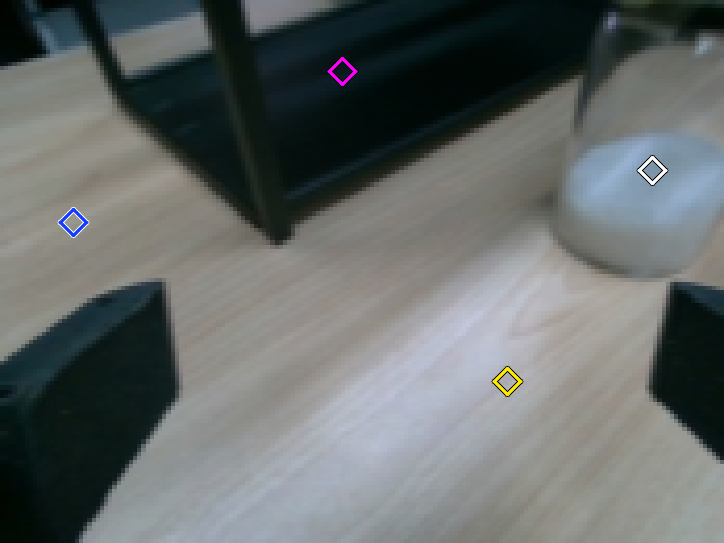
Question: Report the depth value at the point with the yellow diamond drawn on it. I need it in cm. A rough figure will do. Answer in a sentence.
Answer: The depth of the point with the yellow diamond drawn on it is 23 centimeters.

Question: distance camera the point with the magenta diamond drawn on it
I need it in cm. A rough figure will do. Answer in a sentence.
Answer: The point with the magenta diamond drawn on it has a depth from the camera of 45 centimeters.

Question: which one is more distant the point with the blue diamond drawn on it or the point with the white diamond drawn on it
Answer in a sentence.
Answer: Seen from the camera, of the point with the blue diamond drawn on it and the point with the white diamond drawn on it the further one is the point with the blue diamond drawn on it.

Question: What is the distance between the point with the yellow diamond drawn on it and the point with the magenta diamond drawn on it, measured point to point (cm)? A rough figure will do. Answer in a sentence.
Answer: The Euclidean distance from the point with the yellow diamond drawn on it to the point with the magenta diamond drawn on it measures 33 centimeters.

